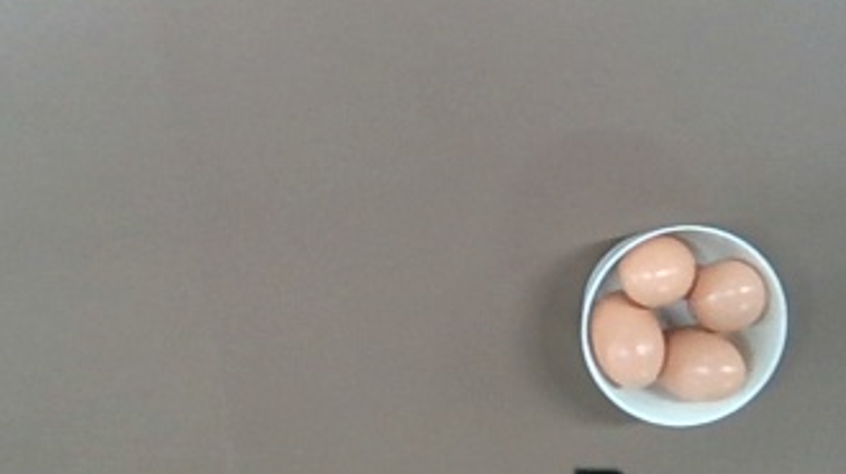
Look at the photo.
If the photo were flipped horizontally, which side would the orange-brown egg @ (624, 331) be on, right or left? Left
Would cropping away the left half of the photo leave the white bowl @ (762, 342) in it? Yes
